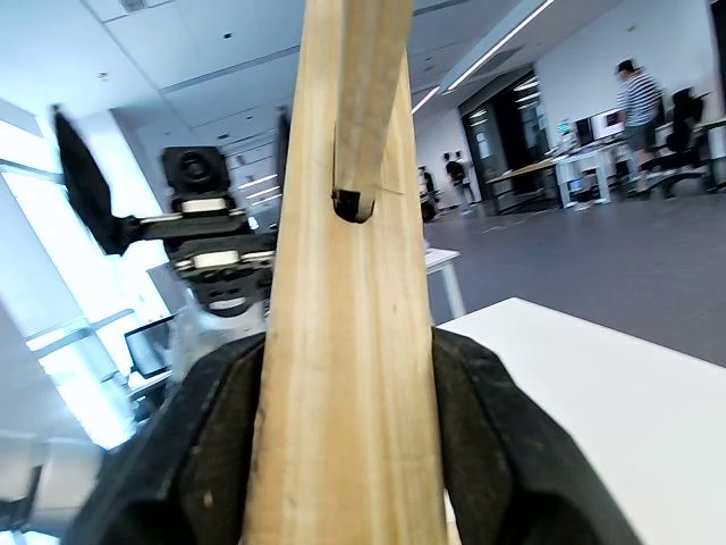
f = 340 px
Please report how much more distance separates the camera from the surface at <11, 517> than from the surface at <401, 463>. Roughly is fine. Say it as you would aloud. Eighteen centimetres.
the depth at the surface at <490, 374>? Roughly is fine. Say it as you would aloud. Seven centimetres.
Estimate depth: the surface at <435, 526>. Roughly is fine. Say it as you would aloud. Seven centimetres.
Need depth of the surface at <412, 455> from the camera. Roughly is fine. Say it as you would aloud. Seven centimetres.
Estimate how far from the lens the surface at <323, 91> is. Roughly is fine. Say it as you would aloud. Ten centimetres.
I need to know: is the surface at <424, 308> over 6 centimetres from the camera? Yes.
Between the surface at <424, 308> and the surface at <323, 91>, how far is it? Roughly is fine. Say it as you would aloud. Seven centimetres.
